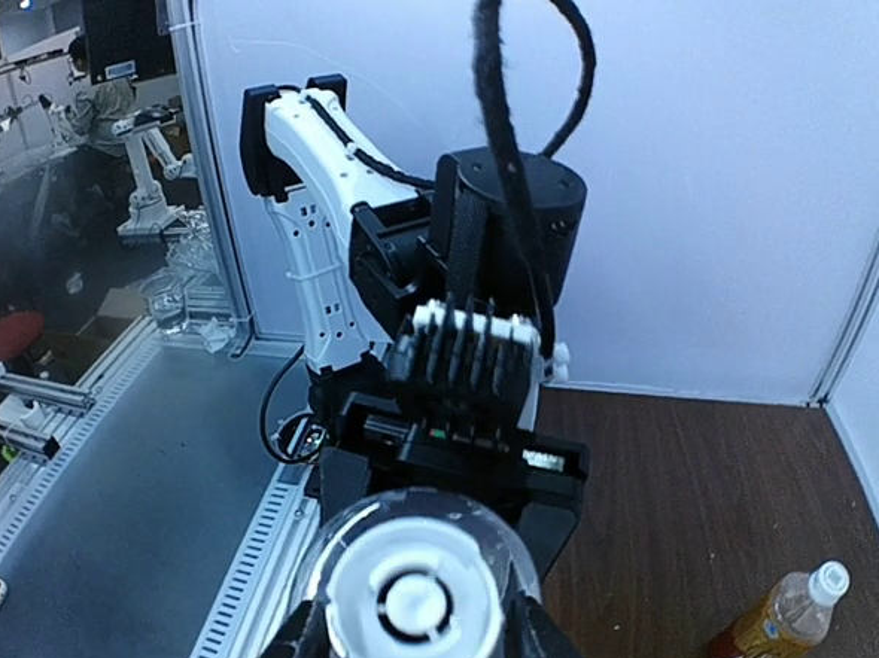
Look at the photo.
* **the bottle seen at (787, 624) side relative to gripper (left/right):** Right.
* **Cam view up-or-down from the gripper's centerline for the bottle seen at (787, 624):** Down.
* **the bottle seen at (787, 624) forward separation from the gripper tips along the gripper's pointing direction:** 4.4 in.
